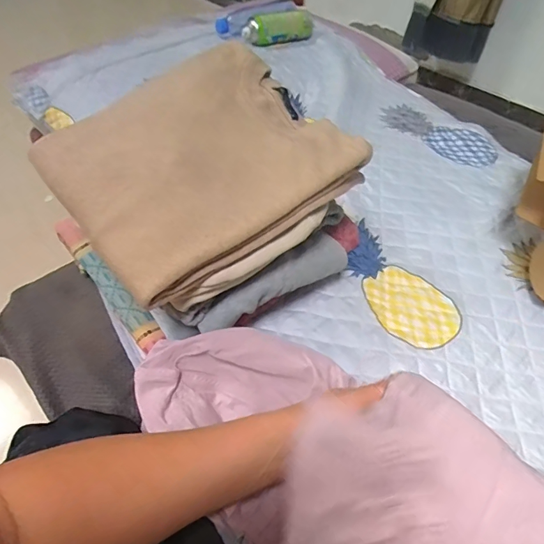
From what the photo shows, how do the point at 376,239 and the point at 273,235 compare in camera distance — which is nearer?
the point at 273,235

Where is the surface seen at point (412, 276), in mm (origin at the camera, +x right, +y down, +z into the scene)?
(209, 7, 631)

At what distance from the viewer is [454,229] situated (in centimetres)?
70.7

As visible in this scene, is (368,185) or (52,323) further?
(368,185)

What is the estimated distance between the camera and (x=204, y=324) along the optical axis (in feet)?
1.597

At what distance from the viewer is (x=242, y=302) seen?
1.599ft

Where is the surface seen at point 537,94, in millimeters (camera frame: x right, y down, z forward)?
(1142, -761, 1815)

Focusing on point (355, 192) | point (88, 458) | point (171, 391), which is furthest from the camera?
point (355, 192)

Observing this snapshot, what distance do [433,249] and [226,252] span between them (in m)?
0.389

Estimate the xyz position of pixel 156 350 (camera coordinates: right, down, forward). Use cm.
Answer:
(-12.6, 8.6, 46.0)

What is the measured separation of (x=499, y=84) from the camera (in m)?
1.888

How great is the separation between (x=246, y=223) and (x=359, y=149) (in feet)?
0.523

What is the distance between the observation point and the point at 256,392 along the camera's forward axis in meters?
0.466

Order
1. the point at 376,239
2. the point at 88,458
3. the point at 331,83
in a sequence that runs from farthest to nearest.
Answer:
the point at 331,83 > the point at 376,239 > the point at 88,458

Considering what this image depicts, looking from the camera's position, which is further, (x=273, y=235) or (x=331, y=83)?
(x=331, y=83)

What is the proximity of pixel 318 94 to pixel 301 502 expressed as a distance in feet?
3.186

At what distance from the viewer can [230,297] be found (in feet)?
1.605

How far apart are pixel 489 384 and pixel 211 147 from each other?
448 millimetres

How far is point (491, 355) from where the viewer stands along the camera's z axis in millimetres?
560

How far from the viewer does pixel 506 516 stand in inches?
13.70

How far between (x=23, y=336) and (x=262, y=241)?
1.294 ft

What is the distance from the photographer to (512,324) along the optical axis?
0.590 m

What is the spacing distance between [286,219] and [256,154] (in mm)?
83
